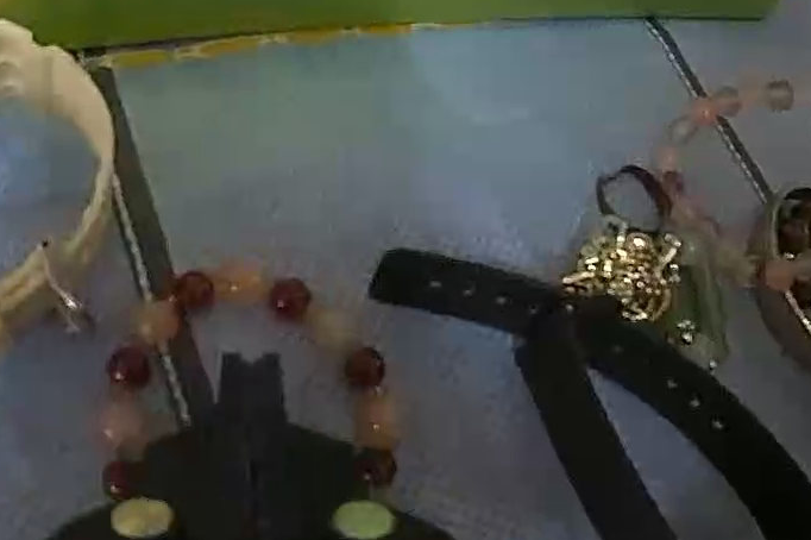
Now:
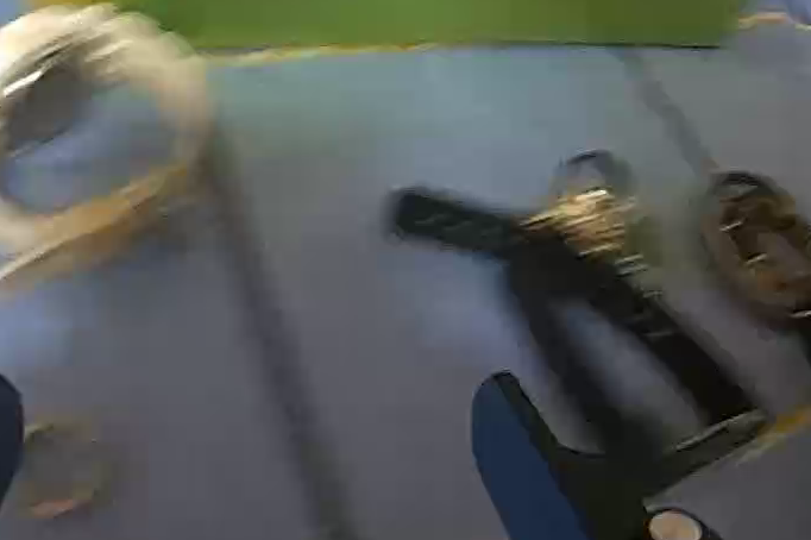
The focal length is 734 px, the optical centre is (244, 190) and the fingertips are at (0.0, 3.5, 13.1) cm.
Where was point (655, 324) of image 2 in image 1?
[708, 414]
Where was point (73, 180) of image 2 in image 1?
out of view
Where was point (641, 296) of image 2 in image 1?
[689, 377]
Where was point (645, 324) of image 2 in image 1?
[695, 415]
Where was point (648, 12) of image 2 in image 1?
out of view
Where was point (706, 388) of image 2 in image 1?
[767, 499]
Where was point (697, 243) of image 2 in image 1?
[752, 288]
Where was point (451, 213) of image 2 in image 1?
[450, 276]
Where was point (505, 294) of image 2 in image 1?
[518, 385]
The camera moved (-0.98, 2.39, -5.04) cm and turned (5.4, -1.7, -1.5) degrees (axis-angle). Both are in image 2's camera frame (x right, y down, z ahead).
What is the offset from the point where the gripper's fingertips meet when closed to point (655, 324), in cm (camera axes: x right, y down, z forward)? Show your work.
Match in image 1: (708, 414)
Lens distortion: too large to triangulate
Depth ≈ 16.3 cm
Right of the camera ≈ 10.4 cm
Down from the camera ≈ 3.4 cm
Offset = (right, down, depth) − fingertips = (10.4, 3.4, 16.3) − (0.0, 3.5, 13.1) = (10.4, -0.1, 3.2) cm
If I closed now, would that point be between the fingertips? no
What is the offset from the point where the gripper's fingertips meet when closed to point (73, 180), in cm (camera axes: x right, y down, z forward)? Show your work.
Match in image 1: out of view, so can't triangulate
Depth ≈ 18.8 cm
Right of the camera = (x − centre x) × depth ÷ focal length = (73 − 244) × 18.8 ÷ 734 = -4.4 cm
Down from the camera = (y − centre y) × depth ÷ focal length = (180 − 190) × 18.8 ÷ 734 = -0.3 cm
Offset = (right, down, depth) − fingertips = (-4.4, -0.3, 18.8) − (0.0, 3.5, 13.1) = (-4.4, -3.8, 5.7) cm
If I closed now, would that point be between the fingertips? no
